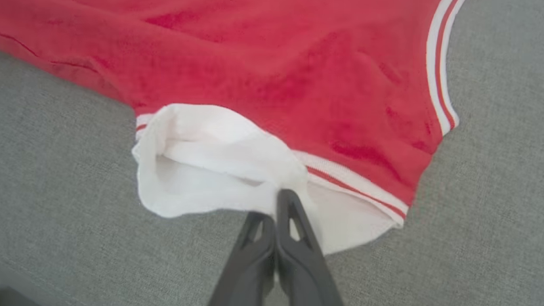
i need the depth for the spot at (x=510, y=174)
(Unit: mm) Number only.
187
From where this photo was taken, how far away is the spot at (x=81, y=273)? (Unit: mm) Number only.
185
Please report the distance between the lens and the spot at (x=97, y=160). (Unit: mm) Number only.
207
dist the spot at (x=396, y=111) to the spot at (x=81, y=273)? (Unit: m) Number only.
0.215
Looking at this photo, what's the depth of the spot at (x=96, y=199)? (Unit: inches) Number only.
7.8
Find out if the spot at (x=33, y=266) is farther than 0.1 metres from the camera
yes
